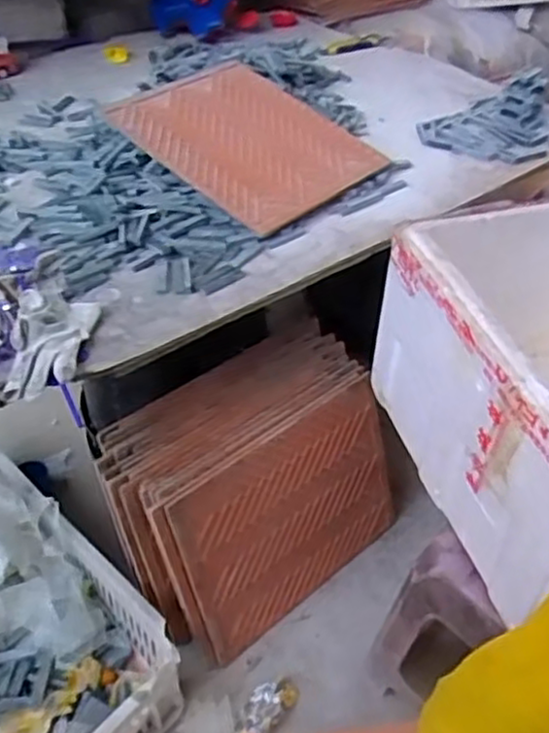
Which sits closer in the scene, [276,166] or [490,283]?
[490,283]

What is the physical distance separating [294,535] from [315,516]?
0.039 meters

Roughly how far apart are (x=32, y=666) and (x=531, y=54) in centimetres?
174.4

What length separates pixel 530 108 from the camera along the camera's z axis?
1.180m

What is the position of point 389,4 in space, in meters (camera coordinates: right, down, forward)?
(0.302, -0.953, 1.835)

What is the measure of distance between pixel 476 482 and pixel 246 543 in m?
0.359

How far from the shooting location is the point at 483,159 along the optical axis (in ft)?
3.634

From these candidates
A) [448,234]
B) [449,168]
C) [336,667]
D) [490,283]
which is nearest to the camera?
[448,234]

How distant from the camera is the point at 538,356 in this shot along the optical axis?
0.980 m

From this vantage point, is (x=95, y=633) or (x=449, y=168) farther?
(x=449, y=168)

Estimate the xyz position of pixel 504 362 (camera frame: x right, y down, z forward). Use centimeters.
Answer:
(20.4, -0.4, 62.8)

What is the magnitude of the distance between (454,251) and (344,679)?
1.933ft

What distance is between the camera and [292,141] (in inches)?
41.60

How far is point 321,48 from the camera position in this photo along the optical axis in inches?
59.95

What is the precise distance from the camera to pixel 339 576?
1078 mm

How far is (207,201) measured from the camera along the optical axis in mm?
943

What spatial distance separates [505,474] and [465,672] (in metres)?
0.248

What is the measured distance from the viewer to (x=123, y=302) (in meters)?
0.821

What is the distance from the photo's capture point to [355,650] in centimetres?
101.3

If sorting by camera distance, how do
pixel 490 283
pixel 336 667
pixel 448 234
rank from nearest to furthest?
pixel 448 234, pixel 490 283, pixel 336 667

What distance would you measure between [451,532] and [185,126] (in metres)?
0.666

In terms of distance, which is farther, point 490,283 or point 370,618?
point 370,618

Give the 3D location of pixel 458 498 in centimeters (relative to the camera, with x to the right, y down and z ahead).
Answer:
(19.5, 13.9, 76.1)
